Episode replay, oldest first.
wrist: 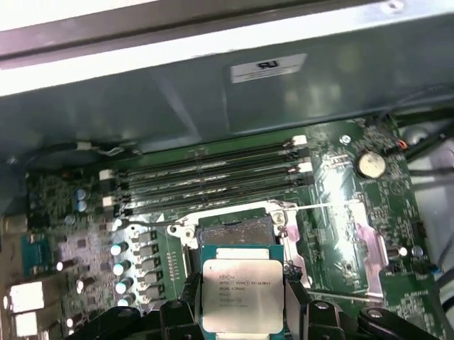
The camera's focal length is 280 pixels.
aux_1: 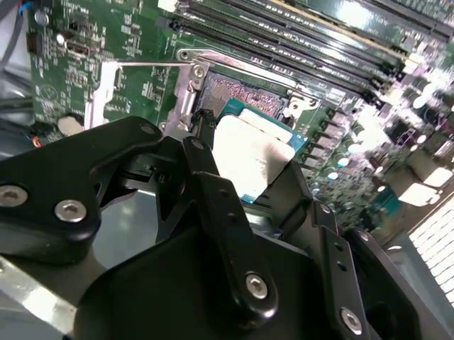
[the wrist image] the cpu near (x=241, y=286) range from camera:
15 centimetres
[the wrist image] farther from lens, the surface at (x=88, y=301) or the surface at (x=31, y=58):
the surface at (x=88, y=301)
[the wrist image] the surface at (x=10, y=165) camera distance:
18 centimetres
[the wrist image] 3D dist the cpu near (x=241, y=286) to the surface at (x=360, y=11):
13 centimetres
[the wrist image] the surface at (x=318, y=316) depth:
10 centimetres
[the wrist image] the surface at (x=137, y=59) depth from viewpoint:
8 centimetres
